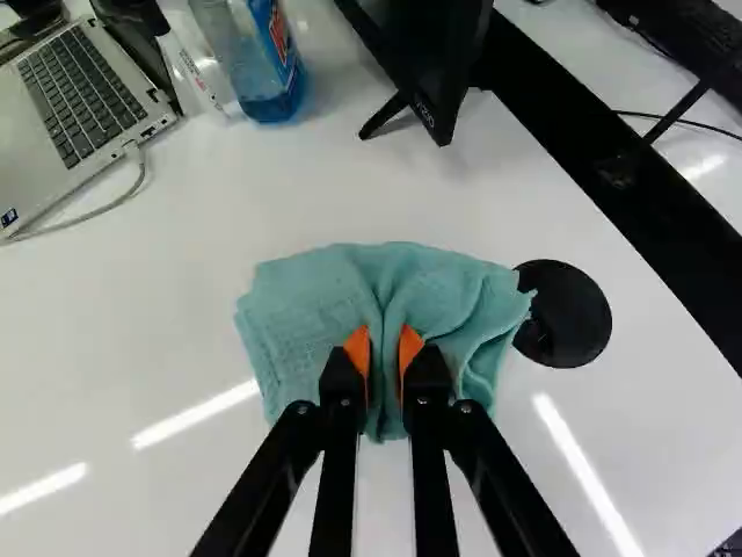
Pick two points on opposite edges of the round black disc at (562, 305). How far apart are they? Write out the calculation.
True size: about 8.7 cm
Edges: (561, 368), (564, 263)
Size in pixels = sqrt((564 - 561)^2 + (368 - 263)^2) = 105 px
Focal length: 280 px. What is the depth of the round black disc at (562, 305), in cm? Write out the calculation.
Distance = focal length * true size / size in pixels = 280 * 8.7 / 105 = 23.2 cm
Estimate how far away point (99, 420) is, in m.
0.207
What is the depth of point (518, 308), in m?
0.186
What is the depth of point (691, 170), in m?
0.249
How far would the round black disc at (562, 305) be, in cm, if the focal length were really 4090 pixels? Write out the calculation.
Distance = focal length * true size / size in pixels = 4090 * 8.7 / 105 = 338.9 cm
